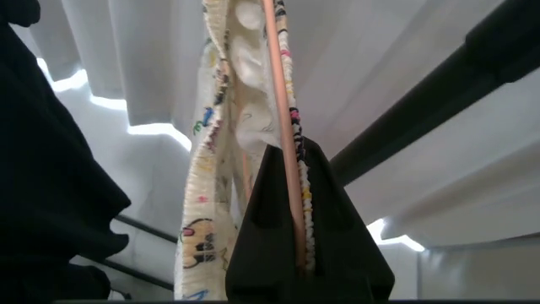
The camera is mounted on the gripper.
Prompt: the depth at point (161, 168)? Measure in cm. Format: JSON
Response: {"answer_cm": 111.9}

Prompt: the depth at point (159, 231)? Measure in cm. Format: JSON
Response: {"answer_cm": 101.5}

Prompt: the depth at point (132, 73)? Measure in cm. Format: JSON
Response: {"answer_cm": 91.7}

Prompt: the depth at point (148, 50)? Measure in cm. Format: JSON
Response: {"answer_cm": 82.1}

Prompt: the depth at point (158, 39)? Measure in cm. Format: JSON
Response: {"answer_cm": 79.0}

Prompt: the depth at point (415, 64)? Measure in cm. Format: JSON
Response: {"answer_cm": 63.5}

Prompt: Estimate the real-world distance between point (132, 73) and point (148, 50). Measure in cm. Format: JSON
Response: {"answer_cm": 14.6}

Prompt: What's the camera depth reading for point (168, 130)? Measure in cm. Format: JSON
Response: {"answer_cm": 118.4}

